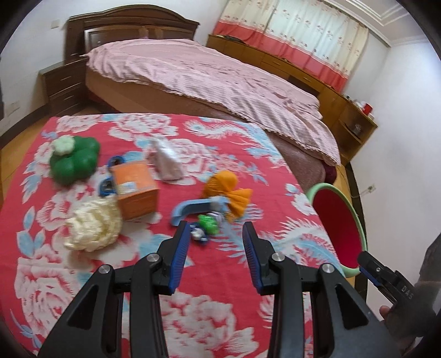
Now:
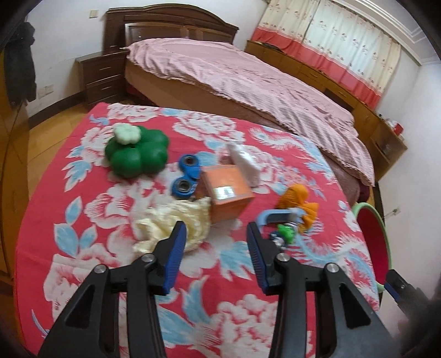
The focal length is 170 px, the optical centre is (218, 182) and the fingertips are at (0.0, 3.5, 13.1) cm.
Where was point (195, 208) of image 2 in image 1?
[103, 204]
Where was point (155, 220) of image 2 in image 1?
[78, 218]
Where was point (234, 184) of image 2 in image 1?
[138, 179]
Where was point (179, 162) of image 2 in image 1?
[108, 164]
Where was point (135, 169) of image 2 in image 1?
[70, 176]
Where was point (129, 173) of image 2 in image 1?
[65, 180]
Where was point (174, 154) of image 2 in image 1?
[105, 157]
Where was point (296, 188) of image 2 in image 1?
[220, 176]
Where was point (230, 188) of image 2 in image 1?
[134, 183]
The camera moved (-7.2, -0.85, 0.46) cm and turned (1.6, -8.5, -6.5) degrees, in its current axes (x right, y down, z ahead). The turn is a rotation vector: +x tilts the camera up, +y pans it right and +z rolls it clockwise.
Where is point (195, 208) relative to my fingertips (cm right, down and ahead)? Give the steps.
Match in image 1: (103, 204)
Lens distortion: too large to triangulate
Depth: about 14.7 cm
Right of the camera = (x - centre x) * depth / focal length = (195 - 218) * 14.7 / 170 = -2.0 cm
Down from the camera = (y - centre y) * depth / focal length = (208 - 182) * 14.7 / 170 = 2.2 cm
From the fingertips = (right, down, depth) - fingertips = (-2.0, 2.2, 14.7) - (0.0, 3.5, 13.1) = (-2.0, -1.3, 1.6) cm
Between the fingers? no
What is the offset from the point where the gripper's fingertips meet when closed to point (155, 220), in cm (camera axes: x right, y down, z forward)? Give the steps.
Match in image 1: (78, 218)
Lens distortion: too large to triangulate
Depth: about 13.9 cm
Right of the camera: about -5.5 cm
Down from the camera: about 3.4 cm
From the fingertips = (right, down, depth) - fingertips = (-5.5, 3.4, 13.9) - (0.0, 3.5, 13.1) = (-5.5, -0.1, 0.8) cm
Between the fingers? no
